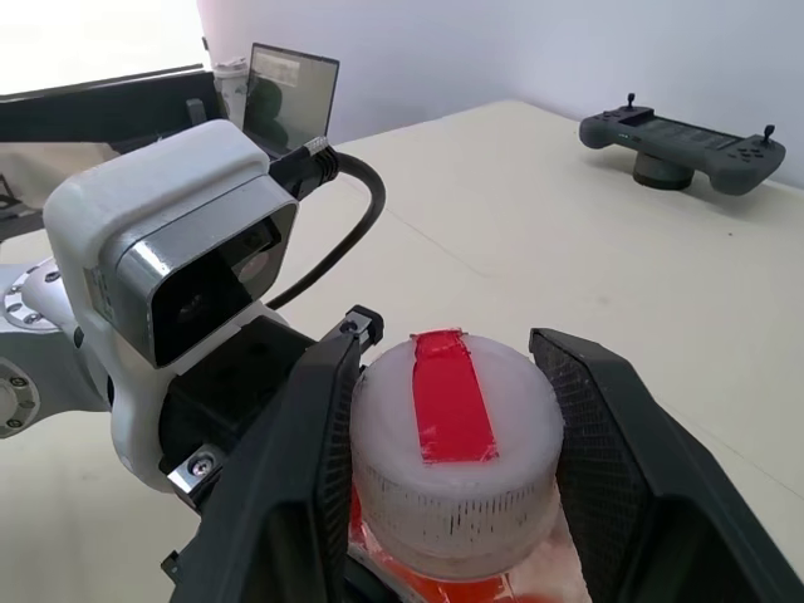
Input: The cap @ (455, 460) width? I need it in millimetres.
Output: approx. 33 millimetres
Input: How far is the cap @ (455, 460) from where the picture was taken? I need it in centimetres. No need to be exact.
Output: approx. 8 centimetres
